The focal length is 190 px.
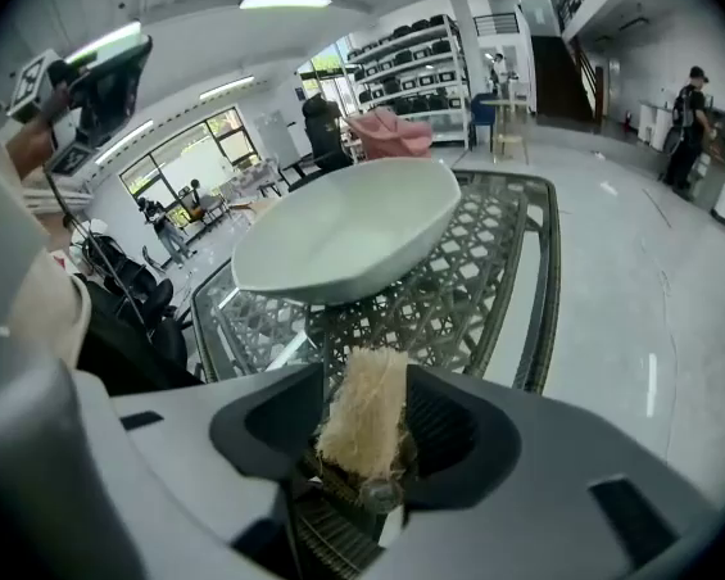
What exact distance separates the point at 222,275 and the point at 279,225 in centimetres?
25.5

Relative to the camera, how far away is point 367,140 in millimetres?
1547

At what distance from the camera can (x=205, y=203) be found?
10.776 feet

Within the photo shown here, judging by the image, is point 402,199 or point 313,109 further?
point 313,109

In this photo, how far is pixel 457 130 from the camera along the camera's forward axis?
2.634 m

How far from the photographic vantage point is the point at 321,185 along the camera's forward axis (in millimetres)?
343

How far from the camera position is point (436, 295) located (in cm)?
22.4

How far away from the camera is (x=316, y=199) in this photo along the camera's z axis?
1.131 feet

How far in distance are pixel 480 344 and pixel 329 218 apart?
0.321 metres

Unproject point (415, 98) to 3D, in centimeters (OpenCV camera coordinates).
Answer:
(84.6, -307.3, 220.4)

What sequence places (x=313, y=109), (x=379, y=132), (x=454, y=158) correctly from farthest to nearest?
(x=454, y=158) > (x=379, y=132) > (x=313, y=109)

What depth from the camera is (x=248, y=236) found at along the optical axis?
0.872 ft

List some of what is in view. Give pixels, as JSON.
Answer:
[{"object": "scrubber", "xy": [363, 442]}]

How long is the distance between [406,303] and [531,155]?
10.087 feet

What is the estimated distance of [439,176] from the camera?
0.222 metres

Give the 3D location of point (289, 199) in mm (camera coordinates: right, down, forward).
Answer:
(-137, -166, 325)

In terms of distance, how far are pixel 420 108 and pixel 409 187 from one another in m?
3.513
